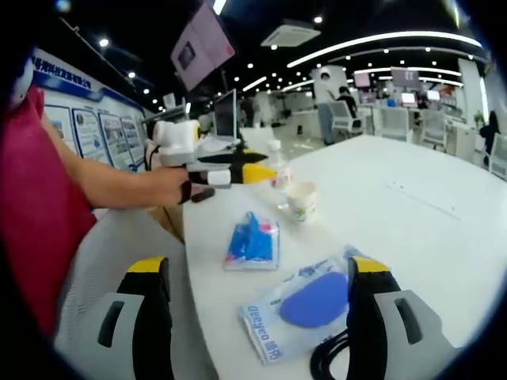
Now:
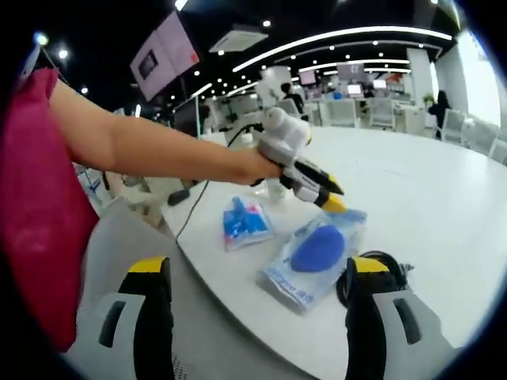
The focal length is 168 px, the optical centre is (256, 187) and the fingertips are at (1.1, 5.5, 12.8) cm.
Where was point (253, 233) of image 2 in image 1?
[252, 261]
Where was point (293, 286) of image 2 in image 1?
[267, 334]
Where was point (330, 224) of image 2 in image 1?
[344, 272]
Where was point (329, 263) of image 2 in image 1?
[320, 322]
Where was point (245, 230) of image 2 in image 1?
[244, 255]
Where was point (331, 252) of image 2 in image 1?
[329, 308]
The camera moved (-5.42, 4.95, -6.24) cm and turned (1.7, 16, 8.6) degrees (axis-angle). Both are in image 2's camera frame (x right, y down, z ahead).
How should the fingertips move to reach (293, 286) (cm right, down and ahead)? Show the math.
In image 1: (267, 334)
Lens distortion: too large to triangulate
Estimated depth ≈ 21.6 cm
Right of the camera ≈ 5.4 cm
Down from the camera ≈ 14.9 cm
Offset = (right, down, depth) − fingertips = (5.4, 14.9, 21.6) − (1.1, 5.5, 12.8) = (4.3, 9.4, 8.8) cm
Between the fingers? no
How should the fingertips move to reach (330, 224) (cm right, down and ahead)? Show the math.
In image 1: (344, 272)
Lens distortion: too large to triangulate
Estimated depth ≈ 30.9 cm
Right of the camera ≈ 14.8 cm
Down from the camera ≈ 7.5 cm
Offset = (right, down, depth) − fingertips = (14.8, 7.5, 30.9) − (1.1, 5.5, 12.8) = (13.7, 2.0, 18.1) cm
Between the fingers? no
